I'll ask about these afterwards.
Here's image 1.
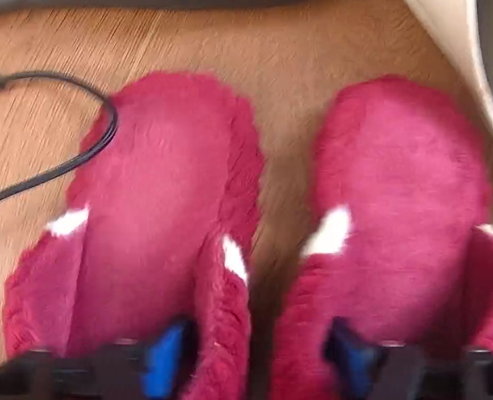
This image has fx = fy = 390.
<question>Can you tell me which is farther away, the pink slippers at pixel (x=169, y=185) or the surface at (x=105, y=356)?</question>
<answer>pink slippers at pixel (x=169, y=185)</answer>
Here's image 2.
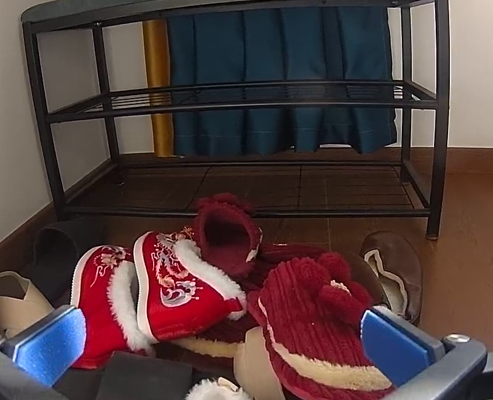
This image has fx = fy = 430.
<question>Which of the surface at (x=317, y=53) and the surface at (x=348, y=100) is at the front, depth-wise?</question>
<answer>surface at (x=348, y=100)</answer>
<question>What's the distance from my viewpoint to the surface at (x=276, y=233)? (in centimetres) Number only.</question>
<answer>79.8</answer>
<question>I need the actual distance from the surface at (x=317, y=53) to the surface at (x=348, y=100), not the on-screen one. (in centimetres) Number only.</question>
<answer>31.4</answer>
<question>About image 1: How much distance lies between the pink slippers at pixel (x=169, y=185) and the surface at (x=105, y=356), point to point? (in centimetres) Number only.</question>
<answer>6.5</answer>
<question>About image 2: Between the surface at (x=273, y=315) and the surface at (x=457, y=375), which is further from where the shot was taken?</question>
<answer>surface at (x=273, y=315)</answer>
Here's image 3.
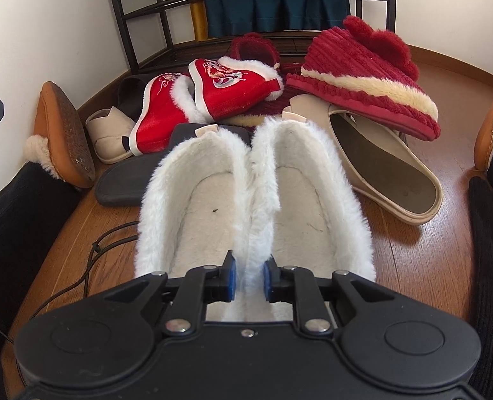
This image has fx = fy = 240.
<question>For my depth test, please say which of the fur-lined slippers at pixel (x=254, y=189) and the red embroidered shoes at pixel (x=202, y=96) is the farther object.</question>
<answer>red embroidered shoes</answer>
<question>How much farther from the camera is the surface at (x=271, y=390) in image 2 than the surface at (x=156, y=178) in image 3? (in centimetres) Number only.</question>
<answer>24.2</answer>
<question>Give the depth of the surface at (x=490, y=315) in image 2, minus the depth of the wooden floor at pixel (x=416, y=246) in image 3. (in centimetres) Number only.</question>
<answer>35.4</answer>
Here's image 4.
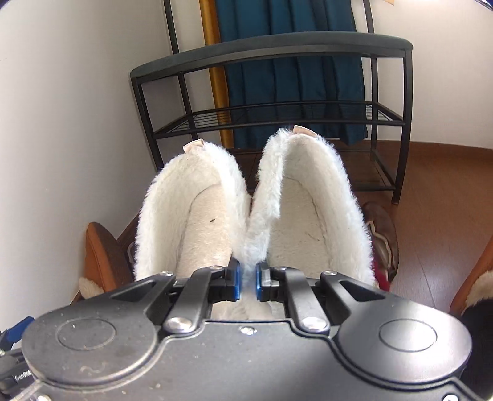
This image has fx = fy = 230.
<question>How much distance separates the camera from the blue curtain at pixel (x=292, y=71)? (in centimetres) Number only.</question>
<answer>76.1</answer>
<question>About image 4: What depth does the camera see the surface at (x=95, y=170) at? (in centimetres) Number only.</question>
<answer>48.8</answer>
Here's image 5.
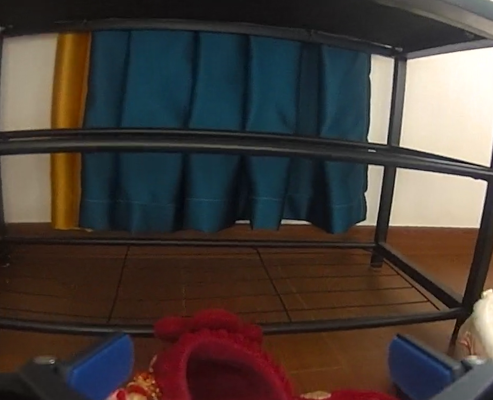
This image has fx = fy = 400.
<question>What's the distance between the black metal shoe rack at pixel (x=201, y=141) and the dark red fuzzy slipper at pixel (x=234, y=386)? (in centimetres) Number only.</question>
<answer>23.5</answer>
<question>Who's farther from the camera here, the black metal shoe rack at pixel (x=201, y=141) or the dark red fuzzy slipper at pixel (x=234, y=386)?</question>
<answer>black metal shoe rack</answer>
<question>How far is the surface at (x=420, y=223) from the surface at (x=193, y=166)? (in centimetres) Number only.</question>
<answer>56.9</answer>
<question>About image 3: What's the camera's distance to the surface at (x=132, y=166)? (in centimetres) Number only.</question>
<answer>32.7</answer>
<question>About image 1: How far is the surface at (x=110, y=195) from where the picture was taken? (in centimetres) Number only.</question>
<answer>12.8</answer>
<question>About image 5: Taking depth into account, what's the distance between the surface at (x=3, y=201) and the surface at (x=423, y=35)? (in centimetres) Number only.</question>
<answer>78.8</answer>
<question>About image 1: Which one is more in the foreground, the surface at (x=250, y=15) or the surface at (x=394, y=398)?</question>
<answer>surface at (x=394, y=398)</answer>
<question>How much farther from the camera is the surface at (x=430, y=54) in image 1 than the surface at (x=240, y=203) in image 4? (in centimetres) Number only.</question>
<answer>3.7</answer>
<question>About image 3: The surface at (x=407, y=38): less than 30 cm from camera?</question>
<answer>nope</answer>
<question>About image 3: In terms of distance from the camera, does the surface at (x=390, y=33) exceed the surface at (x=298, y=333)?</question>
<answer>yep</answer>
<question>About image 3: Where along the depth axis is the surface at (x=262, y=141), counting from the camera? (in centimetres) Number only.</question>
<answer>15.0</answer>
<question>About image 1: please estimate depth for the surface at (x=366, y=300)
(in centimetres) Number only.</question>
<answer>11.9</answer>
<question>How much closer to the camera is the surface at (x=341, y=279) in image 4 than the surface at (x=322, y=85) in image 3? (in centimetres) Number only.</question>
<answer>13.6</answer>
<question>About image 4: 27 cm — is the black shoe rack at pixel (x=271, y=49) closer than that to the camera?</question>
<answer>nope</answer>
